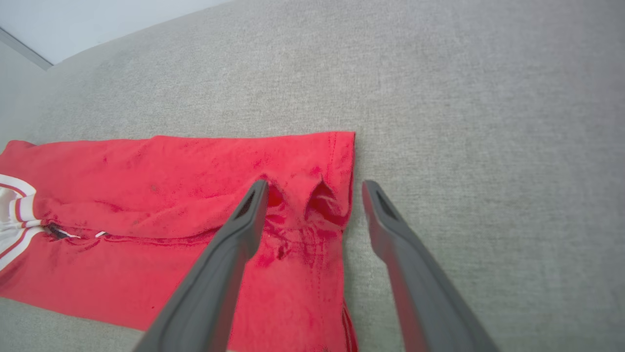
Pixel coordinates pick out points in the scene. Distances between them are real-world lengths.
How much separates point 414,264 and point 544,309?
0.341 ft

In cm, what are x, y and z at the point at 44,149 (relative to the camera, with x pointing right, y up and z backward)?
(-32.1, 3.0, -27.0)

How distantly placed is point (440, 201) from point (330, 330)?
9.6 centimetres

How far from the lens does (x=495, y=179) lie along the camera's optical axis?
13.8cm

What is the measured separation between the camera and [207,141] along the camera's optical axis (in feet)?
0.63

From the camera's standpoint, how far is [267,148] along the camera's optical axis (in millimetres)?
174

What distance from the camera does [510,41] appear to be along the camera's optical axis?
0.579 feet

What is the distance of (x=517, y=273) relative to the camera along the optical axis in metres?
0.12

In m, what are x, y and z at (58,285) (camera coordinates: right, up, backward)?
(-0.214, -0.095, -0.189)

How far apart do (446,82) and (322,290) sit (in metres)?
0.17

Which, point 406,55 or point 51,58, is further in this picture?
point 51,58

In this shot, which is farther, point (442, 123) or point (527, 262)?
point (442, 123)

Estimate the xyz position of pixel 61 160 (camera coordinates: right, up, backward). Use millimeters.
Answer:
(-274, 15, -249)

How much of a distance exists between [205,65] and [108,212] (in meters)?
0.18

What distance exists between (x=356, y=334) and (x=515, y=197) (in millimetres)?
118

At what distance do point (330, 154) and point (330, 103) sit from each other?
0.05m

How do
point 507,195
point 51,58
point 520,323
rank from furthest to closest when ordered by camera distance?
point 51,58
point 507,195
point 520,323

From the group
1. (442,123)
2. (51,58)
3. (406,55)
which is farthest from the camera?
(51,58)

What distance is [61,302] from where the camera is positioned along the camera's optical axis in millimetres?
185

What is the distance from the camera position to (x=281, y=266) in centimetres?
14.4

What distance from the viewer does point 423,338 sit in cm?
5.5

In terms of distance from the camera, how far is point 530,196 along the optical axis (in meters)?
0.13

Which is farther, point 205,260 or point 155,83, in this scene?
point 155,83
